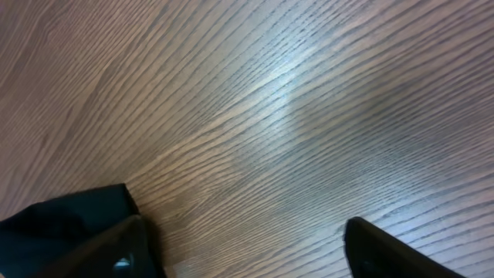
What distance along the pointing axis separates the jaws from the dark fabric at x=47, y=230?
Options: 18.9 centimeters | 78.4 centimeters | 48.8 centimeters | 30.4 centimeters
18.9 centimeters
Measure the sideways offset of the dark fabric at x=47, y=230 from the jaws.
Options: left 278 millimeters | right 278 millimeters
left 278 millimeters
